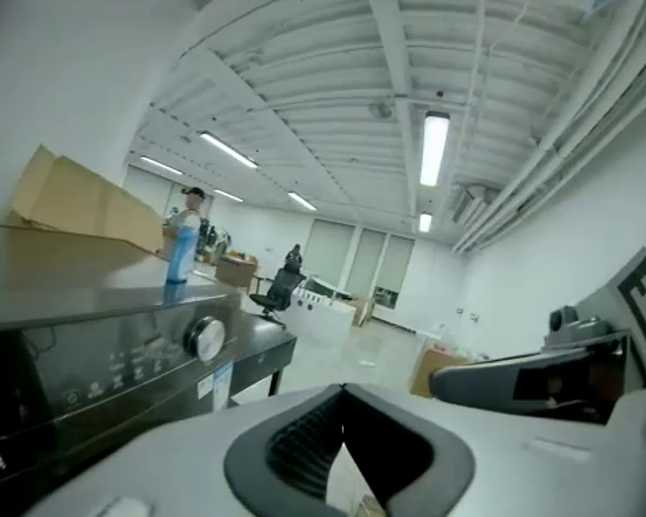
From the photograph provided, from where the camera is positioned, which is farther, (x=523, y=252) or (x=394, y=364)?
(x=394, y=364)

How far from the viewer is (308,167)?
11.879ft

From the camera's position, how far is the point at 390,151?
251.9 centimetres

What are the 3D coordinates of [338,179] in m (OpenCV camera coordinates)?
(0.289, -1.541, 3.953)

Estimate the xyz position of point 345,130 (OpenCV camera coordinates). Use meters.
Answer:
(0.254, -1.607, 2.405)

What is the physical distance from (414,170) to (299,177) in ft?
8.296

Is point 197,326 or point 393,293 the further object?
point 393,293

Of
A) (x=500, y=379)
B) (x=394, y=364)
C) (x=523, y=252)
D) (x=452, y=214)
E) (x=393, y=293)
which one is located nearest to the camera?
(x=500, y=379)

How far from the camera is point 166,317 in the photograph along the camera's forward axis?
21.4cm

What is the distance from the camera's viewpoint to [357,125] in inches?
87.67

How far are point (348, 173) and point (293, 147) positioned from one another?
103.2 centimetres

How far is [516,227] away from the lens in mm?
2227

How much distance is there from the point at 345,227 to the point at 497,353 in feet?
13.862

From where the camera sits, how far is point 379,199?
419.6cm

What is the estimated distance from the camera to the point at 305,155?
3.228 meters

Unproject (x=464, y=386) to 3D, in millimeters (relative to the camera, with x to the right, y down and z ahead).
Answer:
(87, 78, 96)

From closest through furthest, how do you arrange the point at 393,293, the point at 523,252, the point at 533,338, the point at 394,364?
the point at 533,338, the point at 523,252, the point at 394,364, the point at 393,293

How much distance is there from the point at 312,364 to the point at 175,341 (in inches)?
94.27

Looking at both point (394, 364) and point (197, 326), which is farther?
point (394, 364)

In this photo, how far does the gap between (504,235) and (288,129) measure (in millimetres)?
3620

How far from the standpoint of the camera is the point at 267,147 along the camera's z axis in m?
3.286

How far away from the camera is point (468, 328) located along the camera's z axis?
292.7 centimetres

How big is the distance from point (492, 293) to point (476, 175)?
1742 mm
